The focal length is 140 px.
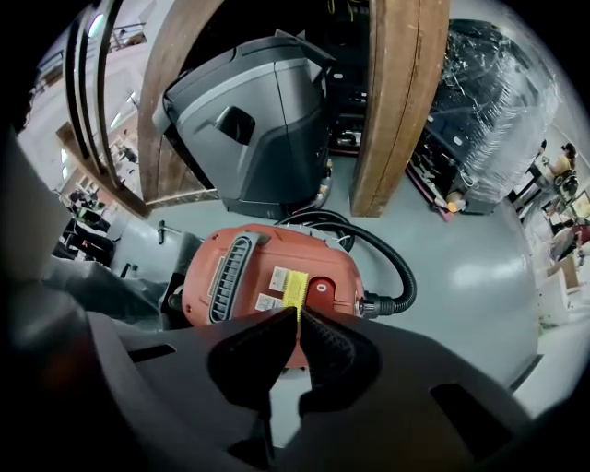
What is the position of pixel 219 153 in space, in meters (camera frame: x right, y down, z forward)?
(-0.293, -0.314, 0.436)

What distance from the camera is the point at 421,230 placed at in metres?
0.631

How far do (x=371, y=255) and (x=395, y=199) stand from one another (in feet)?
1.360

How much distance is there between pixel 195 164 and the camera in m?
0.741

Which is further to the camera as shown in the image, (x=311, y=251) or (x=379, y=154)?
(x=379, y=154)

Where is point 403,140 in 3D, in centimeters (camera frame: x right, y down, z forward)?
(32.4, -29.9, 31.8)

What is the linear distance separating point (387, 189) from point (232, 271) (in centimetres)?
62.5

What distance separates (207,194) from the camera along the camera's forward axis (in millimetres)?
926

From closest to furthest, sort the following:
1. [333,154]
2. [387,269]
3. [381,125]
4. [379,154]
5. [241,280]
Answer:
[241,280], [381,125], [379,154], [387,269], [333,154]

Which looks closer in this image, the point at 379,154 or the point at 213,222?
the point at 379,154

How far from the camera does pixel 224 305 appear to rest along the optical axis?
0.133 meters

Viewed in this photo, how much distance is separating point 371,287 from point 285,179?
0.580 metres

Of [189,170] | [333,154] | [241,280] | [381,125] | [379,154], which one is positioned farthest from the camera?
[333,154]

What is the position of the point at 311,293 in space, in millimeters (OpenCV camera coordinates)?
(16, 69, 162)

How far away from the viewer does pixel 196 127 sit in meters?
0.341

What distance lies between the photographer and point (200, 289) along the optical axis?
0.577 ft

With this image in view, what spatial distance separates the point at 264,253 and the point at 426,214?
959 mm

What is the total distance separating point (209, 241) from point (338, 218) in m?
0.589

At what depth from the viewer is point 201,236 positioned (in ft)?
2.853

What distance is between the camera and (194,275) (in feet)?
0.612

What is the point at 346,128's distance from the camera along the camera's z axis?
80.5 cm

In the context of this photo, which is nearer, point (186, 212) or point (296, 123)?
point (296, 123)

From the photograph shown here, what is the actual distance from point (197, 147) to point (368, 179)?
2.267 feet
